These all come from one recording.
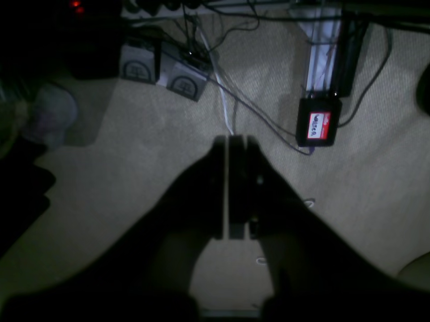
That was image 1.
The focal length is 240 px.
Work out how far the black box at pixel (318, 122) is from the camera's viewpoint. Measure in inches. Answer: Maybe 23.7 in.
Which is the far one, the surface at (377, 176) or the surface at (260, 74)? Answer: The surface at (377, 176) is the more distant one.
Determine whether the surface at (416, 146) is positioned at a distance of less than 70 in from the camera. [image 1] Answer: yes
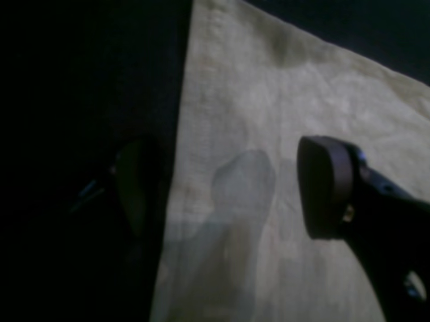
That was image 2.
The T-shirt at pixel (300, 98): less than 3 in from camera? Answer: no
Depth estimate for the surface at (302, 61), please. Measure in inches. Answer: Maybe 5.2 in.
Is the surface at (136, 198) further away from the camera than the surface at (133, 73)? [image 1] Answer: yes
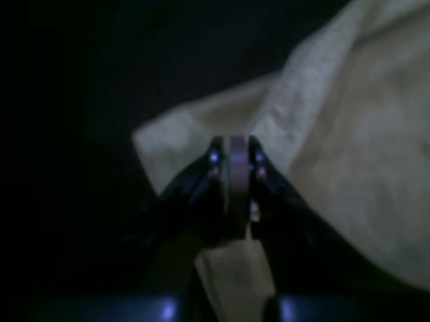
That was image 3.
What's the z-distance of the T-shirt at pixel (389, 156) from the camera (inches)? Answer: About 6.3 in.
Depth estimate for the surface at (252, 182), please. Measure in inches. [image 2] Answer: Estimated at 4.6 in.
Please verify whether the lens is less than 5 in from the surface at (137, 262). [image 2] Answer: yes
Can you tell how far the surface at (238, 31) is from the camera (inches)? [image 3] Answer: Close to 6.9 in.
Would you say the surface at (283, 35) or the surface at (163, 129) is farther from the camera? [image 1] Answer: I'd go with the surface at (163, 129).
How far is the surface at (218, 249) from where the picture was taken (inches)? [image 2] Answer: The depth is 4.4 in.
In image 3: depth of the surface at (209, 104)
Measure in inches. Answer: Estimated at 7.1 in.
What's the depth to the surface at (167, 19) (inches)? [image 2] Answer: Somewhere near 4.5 in.
